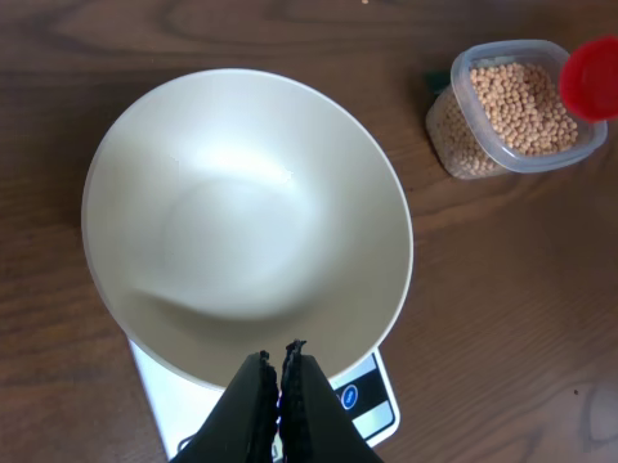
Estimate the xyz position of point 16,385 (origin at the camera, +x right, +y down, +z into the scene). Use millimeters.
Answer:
(-165, 87, 223)

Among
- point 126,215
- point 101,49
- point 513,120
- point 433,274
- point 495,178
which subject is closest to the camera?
point 126,215

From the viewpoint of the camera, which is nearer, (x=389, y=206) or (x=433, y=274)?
(x=389, y=206)

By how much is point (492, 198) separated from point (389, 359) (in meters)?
0.201

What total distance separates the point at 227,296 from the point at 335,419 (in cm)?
19.5

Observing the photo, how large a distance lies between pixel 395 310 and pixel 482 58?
0.266 metres

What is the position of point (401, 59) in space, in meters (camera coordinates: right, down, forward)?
(0.092, -0.174, 0.430)

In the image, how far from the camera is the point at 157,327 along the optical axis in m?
0.199

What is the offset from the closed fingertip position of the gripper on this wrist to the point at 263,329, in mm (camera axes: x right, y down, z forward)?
(-20, 24, 152)

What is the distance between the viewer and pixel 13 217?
24.7 centimetres

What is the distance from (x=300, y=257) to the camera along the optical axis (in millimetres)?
276

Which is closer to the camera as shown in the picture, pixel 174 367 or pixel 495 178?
pixel 174 367

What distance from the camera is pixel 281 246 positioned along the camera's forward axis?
0.276 metres

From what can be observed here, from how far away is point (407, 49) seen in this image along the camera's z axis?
0.438 m

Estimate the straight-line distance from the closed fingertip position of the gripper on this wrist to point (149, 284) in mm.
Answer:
154

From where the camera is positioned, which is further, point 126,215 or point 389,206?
point 389,206

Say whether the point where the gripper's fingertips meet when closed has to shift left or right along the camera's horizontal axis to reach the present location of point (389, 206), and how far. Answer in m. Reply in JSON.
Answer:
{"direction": "right", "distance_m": 0.053}

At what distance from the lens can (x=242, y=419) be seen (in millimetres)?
63

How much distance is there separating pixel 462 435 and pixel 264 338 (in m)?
0.195

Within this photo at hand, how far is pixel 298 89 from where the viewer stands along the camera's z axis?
235 mm

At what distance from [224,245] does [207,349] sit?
0.226 ft

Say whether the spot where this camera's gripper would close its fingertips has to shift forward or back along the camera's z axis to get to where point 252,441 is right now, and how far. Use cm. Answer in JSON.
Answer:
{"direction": "back", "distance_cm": 3.2}

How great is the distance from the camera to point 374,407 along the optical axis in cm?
28.9

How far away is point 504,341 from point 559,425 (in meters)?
0.085

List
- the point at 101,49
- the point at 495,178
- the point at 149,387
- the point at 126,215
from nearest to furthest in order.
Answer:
the point at 126,215
the point at 149,387
the point at 101,49
the point at 495,178

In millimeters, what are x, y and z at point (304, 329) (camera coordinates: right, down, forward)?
(-3, 57, 243)

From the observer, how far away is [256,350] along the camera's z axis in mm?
233
